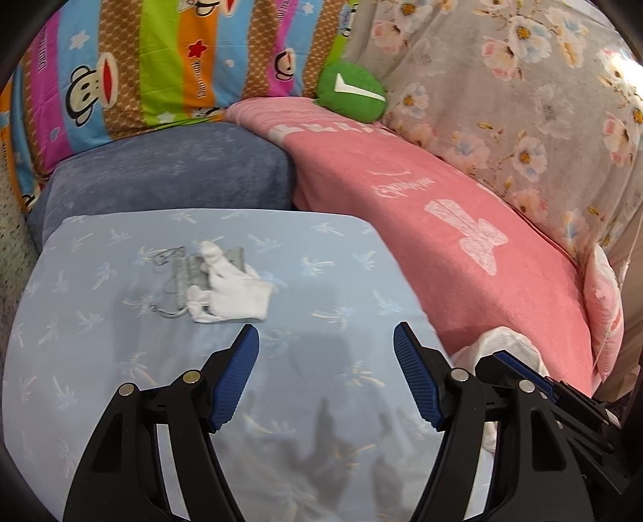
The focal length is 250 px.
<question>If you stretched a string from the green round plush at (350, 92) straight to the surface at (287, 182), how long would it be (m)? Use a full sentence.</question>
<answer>As the crow flies, the green round plush at (350, 92) to the surface at (287, 182) is 0.64 m.</answer>
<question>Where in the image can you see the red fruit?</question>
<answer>I can't spot any red fruit.</answer>
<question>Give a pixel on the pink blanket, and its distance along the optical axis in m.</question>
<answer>(442, 193), 0.63 m</answer>
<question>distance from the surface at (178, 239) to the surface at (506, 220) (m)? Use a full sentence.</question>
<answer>Measured in 3D, the distance from the surface at (178, 239) to the surface at (506, 220) is 0.90 m.</answer>
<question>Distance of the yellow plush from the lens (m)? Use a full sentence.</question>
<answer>I don't see a yellow plush.</answer>
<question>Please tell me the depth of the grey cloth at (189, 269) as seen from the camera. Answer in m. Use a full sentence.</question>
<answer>From the viewpoint of this photo, the grey cloth at (189, 269) is 0.27 m away.</answer>
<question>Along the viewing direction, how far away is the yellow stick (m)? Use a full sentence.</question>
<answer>I don't see any yellow stick in this image.</answer>
